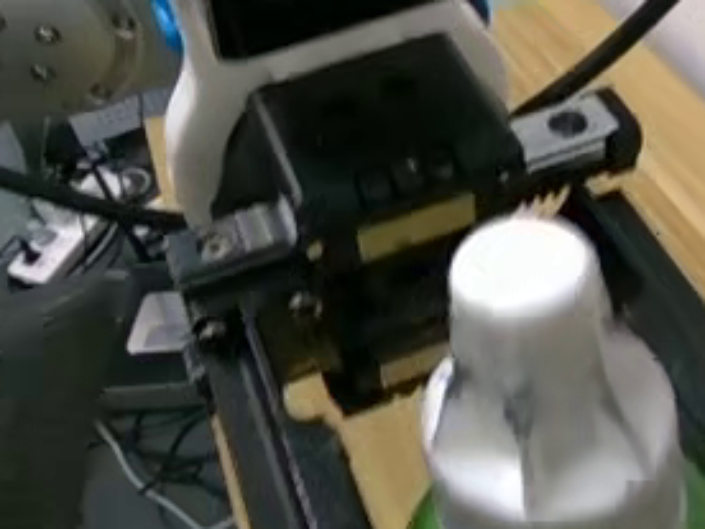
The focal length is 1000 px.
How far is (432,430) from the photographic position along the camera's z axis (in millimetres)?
107

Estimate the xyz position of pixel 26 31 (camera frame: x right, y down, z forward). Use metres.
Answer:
(-0.072, -0.051, 0.218)

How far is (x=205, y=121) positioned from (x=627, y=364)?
0.260 feet

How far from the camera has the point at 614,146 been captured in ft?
0.511

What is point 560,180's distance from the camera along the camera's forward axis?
155mm

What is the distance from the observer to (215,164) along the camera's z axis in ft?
0.533

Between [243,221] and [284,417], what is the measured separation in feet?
0.094

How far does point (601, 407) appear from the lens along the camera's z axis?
100 mm

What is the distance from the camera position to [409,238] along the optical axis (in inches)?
5.65

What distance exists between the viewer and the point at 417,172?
0.459 feet

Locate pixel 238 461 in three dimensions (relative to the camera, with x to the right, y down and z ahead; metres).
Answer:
(-0.016, 0.027, 0.141)

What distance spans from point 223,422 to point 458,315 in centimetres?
5.9

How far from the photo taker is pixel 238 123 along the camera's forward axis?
0.153 m

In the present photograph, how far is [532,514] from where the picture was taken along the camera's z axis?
0.100 metres

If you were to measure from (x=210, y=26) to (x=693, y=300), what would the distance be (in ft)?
0.272

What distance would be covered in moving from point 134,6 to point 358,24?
0.296ft

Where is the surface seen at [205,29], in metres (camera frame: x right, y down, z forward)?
(-0.020, -0.032, 0.133)

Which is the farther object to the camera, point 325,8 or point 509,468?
point 325,8
